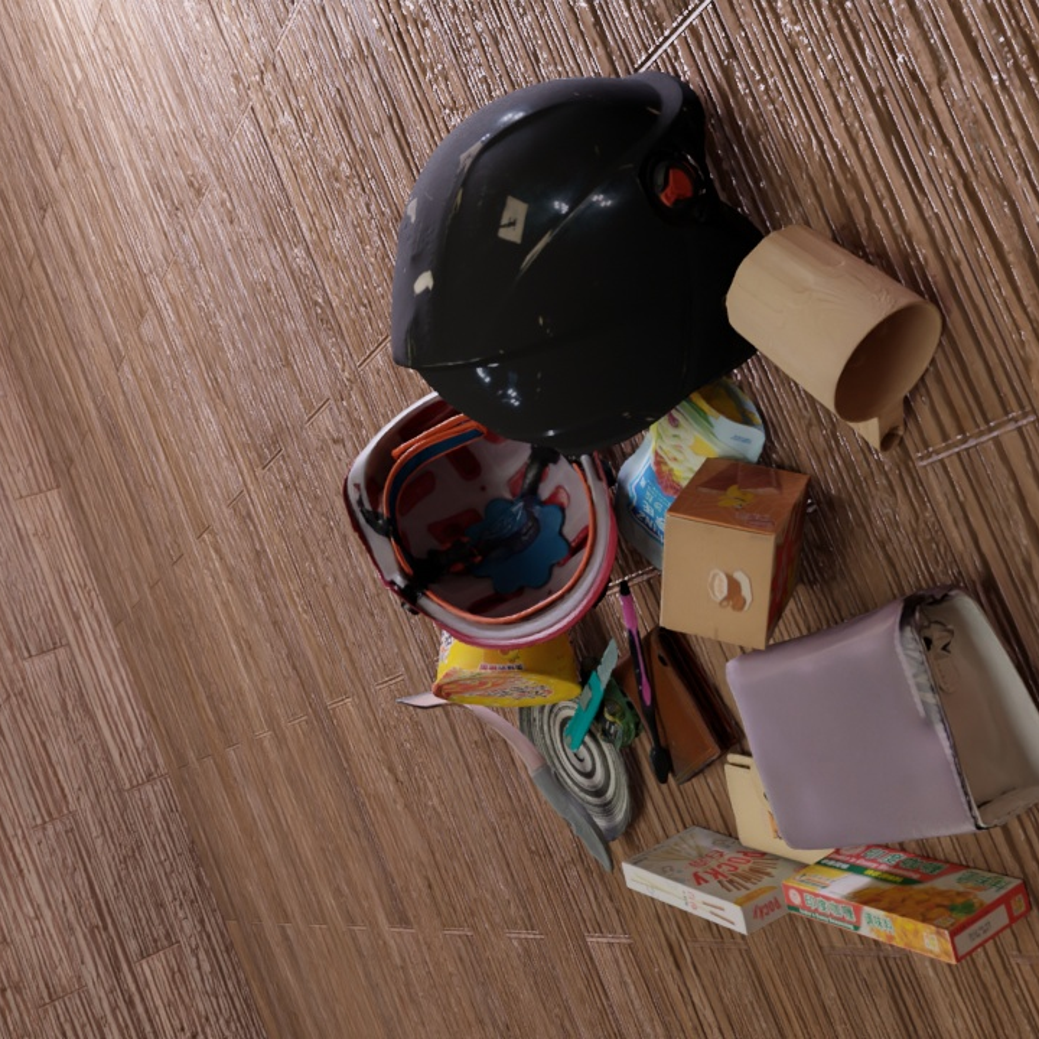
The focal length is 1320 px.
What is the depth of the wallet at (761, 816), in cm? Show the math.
Opposite edges: (725, 756), (818, 860)
Actual size ≈ 10.9 cm
Apparent size = √((818 − 725)² + (860 − 756)²) = 140 px
Depth = focal length × actual size ÷ apparent size = 1320 × 10.9 ÷ 140 = 102.8 cm
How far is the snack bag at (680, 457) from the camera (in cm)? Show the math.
Opposite edges: (749, 396), (622, 535)
Actual size ≈ 14.4 cm
Apparent size = √((749 − 622)² + (535 − 396)²) = 188 px
Depth = focal length × actual size ÷ apparent size = 1320 × 14.4 ÷ 188 = 101.1 cm
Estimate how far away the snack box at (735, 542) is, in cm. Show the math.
Opposite edges: (744, 461), (716, 640)
Actual size ≈ 12.6 cm
Apparent size = √((744 − 716)² + (640 − 461)²) = 181 px
Depth = focal length × actual size ÷ apparent size = 1320 × 12.6 ÷ 181 = 91.9 cm
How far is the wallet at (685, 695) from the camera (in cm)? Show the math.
Opposite edges: (664, 628), (681, 783)
Actual size ≈ 13.2 cm
Apparent size = √((681 − 664)² + (783 − 628)²) = 156 px
Depth = focal length × actual size ÷ apparent size = 1320 × 13.2 ÷ 156 = 111.7 cm
